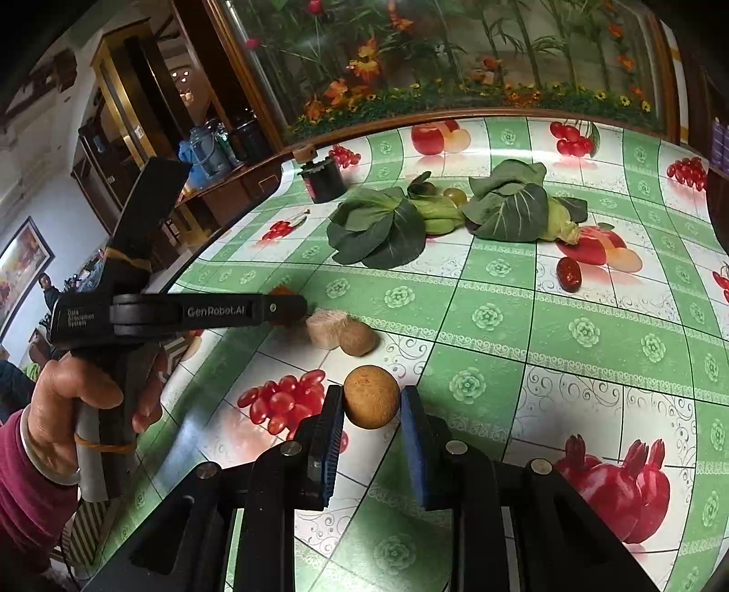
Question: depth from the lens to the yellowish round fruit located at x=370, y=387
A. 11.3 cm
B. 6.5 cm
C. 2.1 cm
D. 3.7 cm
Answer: A.

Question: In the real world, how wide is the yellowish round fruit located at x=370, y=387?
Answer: 2.3 cm

